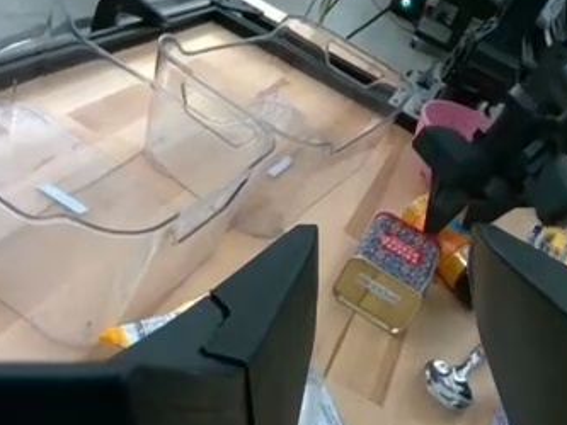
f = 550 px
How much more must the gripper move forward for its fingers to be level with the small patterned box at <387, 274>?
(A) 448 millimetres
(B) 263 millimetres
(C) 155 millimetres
B
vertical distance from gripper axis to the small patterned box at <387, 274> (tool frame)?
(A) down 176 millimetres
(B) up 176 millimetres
A
